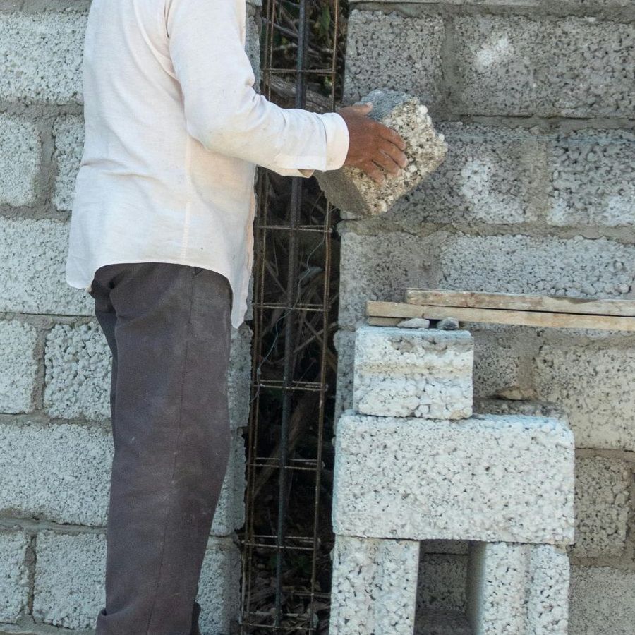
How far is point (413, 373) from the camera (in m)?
4.148
